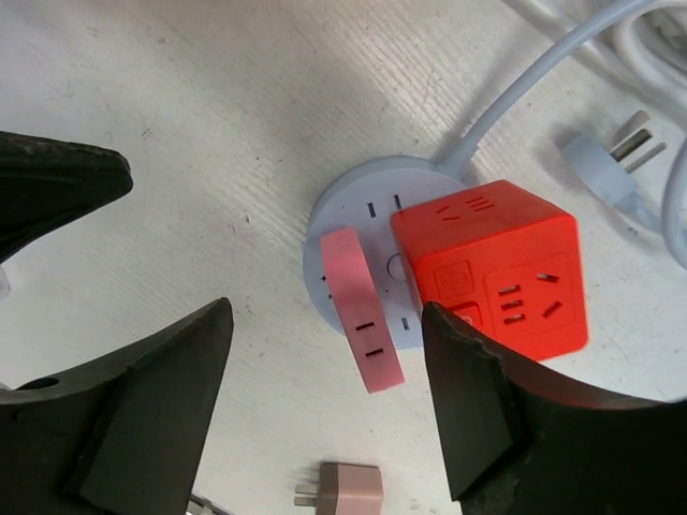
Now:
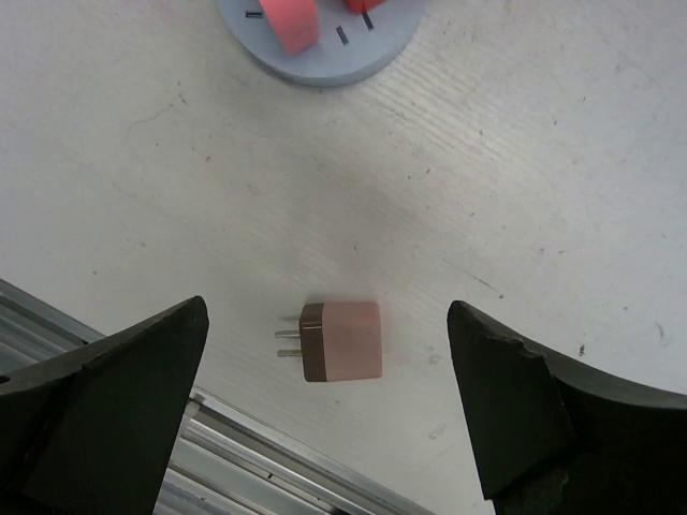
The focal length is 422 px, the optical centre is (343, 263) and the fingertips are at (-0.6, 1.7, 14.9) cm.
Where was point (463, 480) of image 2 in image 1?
out of view
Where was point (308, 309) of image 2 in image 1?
[326, 475]
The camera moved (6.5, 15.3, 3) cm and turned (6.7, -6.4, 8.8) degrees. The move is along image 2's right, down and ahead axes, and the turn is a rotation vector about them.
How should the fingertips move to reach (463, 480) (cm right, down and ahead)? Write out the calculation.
Match in image 1: out of view, so can't triangulate
Depth by eye ~ 28.4 cm
Right of the camera = (x - centre x) * depth / focal length = (463 - 343) * 28.4 / 422 = 8.1 cm
Down from the camera = (y - centre y) * depth / focal length = (480 - 263) * 28.4 / 422 = 14.6 cm
Offset = (right, down, depth) - fingertips = (8.1, 14.6, 28.4) - (-0.6, 1.7, 14.9) = (8.7, 12.9, 13.5) cm
Is that point where the fingertips would close? no
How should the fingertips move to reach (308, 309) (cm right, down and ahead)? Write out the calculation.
Match in image 1: (326, 475)
Lens distortion: small
Corrected for the turn = (326, 475) rotated by (-6.7, 6.4, -8.8) degrees = (413, 539)
Parallax in y = 539 - 309 = 230 px
Pixels from centre = 539 - 263 = 276 px
Depth = (focal length * move down - pixels from centre * move ahead) / parallax = (422 * 15.3 - 276 * 3) / 230 = (6456.6 - 828) / 230 = 5628.6 / 230 = 24.5 cm
Right of the camera = (x - centre x) * depth / focal length = (308 - 343) * 24.5 / 422 = -2.0 cm
Down from the camera = (y - centre y) * depth / focal length = (309 - 263) * 24.5 / 422 = 2.7 cm
Offset = (right, down, depth) - fingertips = (-2.0, 2.7, 24.5) - (-0.6, 1.7, 14.9) = (-1.4, 1.0, 9.6) cm
Is that point where the fingertips would close? no
